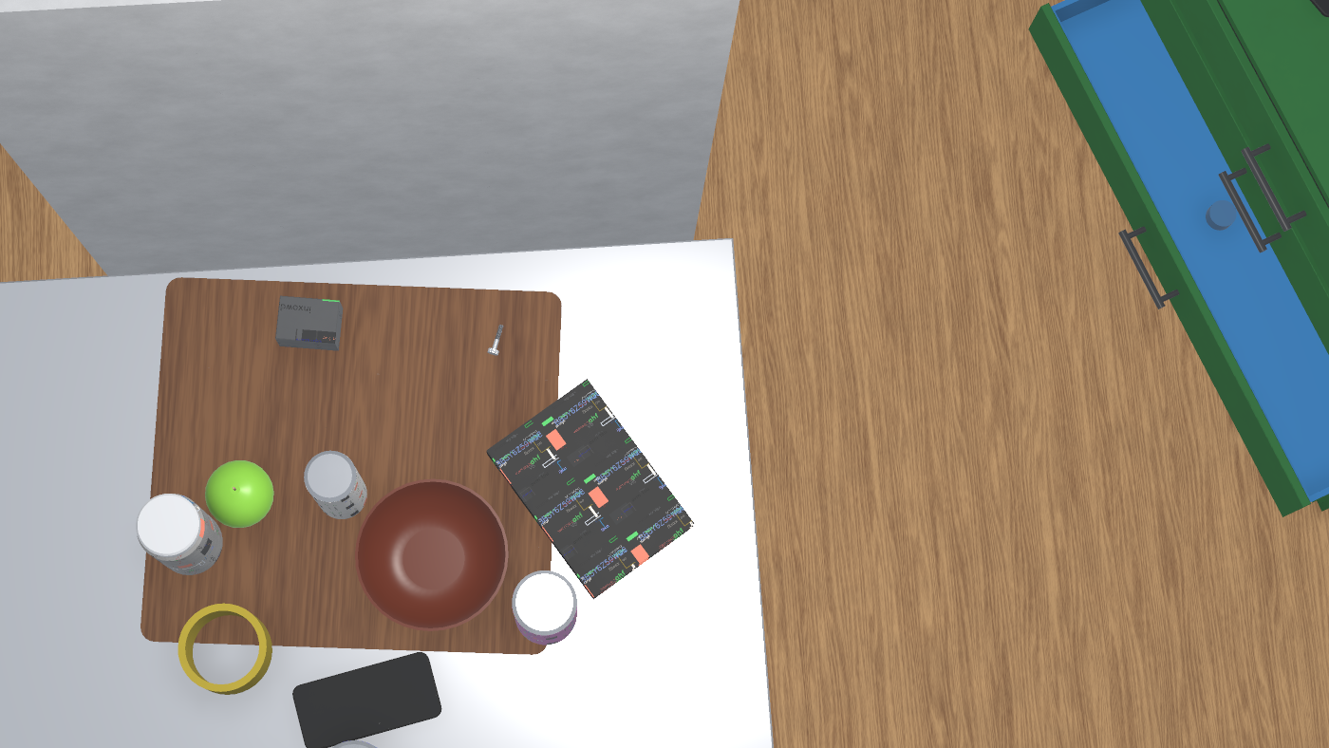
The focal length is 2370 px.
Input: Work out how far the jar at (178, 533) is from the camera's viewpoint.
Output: Roughly 2.36 m from the viewpoint.
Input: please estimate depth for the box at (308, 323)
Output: Somewhere near 2.52 m.
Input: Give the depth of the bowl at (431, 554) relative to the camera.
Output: Its depth is about 2.51 m.
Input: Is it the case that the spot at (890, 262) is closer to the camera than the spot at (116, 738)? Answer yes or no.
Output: no
